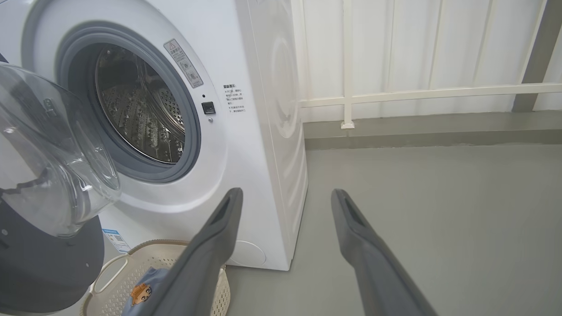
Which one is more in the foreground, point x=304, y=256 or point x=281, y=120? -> Point x=281, y=120 is closest.
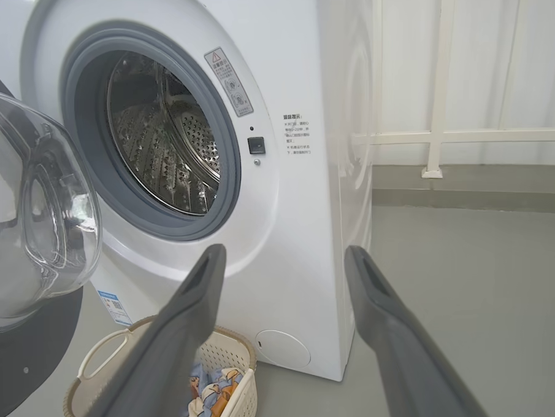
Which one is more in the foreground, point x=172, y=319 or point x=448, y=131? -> Point x=172, y=319 is closest.
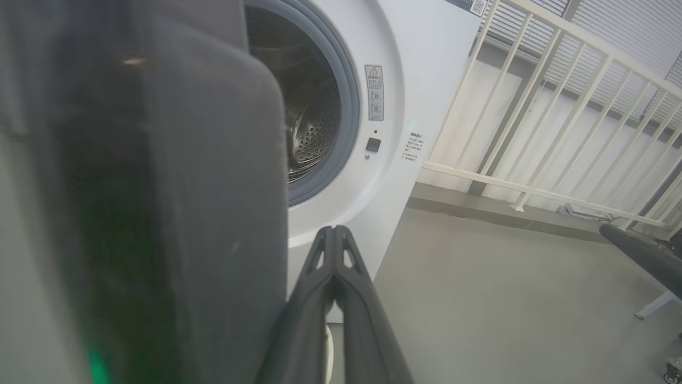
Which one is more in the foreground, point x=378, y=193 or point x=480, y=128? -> Point x=378, y=193 is closest.
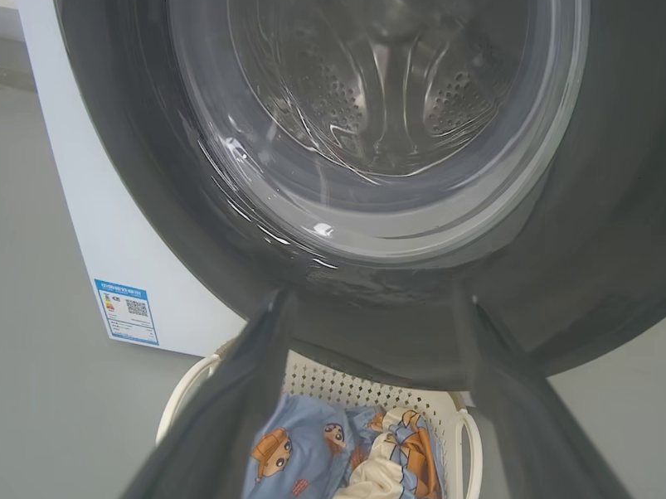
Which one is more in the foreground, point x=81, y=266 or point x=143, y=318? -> Point x=143, y=318 is closest.
